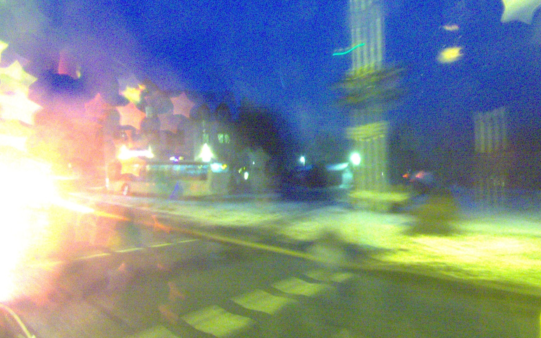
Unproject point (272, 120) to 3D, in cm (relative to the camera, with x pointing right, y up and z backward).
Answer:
(23, 445, -2985)

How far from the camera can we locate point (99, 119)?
44158 mm

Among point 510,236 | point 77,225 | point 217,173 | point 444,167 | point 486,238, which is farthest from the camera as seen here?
point 444,167

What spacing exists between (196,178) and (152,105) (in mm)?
26939

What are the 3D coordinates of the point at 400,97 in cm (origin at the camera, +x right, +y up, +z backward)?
(223, 120, -539)

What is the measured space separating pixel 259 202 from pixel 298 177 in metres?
28.6

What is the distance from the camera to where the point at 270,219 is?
1104 centimetres

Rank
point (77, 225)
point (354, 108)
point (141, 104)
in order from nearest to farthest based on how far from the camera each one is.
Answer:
point (354, 108) < point (77, 225) < point (141, 104)

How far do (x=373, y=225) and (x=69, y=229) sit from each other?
8976 mm

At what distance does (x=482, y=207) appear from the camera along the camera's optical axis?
1582 centimetres

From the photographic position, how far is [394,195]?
14.2 meters

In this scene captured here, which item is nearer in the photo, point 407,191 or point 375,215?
point 375,215

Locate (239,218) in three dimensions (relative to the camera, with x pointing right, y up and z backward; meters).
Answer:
(-1.12, -1.72, -11.35)

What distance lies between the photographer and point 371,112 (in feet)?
19.1

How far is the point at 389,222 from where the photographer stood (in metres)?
10.4

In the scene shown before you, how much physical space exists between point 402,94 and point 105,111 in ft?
159

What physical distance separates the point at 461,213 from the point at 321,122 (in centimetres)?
397

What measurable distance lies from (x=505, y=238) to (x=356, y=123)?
4402 mm

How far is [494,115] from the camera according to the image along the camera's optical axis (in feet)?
22.8

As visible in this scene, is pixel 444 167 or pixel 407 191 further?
pixel 444 167

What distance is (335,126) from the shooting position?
244 inches

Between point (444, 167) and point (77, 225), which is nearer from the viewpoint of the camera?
point (77, 225)

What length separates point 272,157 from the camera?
2973 cm
